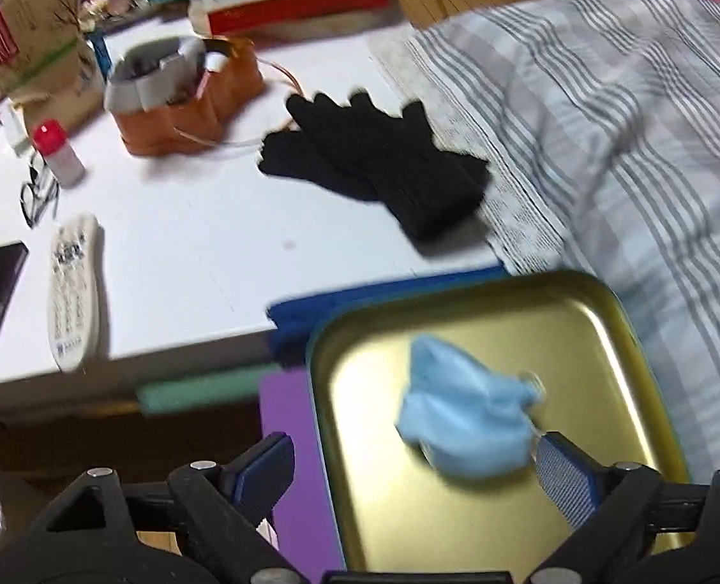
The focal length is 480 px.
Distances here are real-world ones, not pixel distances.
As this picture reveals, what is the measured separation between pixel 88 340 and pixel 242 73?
0.33 meters

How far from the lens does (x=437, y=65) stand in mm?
494

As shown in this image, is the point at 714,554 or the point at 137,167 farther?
the point at 137,167

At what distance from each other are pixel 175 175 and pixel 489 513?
1.351 feet

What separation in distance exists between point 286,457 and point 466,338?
0.19 m

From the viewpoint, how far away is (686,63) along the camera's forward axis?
344 mm

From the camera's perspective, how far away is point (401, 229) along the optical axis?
0.38 meters

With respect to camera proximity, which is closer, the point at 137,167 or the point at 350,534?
the point at 350,534

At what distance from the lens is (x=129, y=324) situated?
35.2 cm

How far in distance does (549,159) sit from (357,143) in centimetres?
16.3

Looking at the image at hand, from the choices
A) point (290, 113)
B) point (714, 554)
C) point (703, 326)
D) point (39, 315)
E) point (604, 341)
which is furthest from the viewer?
point (290, 113)

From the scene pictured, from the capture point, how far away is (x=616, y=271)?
281 millimetres

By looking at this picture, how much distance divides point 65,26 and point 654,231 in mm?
659

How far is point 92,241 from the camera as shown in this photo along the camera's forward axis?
383 millimetres

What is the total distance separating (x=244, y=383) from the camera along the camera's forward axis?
368 mm

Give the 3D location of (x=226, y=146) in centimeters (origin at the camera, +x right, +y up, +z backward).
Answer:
(-13.9, 14.9, -46.2)

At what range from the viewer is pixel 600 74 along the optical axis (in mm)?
362

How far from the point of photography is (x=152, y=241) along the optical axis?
39.8 centimetres

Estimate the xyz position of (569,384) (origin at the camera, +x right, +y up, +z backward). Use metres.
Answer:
(0.131, -0.057, -0.274)

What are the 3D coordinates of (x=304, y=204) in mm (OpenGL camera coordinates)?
(-48, 74, -402)

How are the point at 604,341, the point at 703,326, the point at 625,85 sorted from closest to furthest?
the point at 703,326, the point at 604,341, the point at 625,85

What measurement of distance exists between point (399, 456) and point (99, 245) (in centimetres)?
33.8
